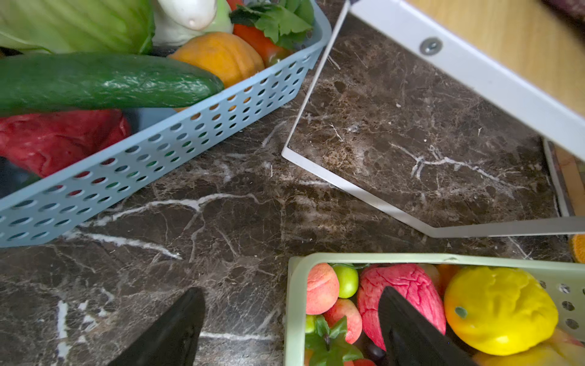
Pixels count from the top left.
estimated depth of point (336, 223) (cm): 22.5
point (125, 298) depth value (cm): 17.2
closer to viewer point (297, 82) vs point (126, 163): point (126, 163)
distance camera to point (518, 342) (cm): 13.6
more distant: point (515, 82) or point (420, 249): point (420, 249)
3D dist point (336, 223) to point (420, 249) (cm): 10.7
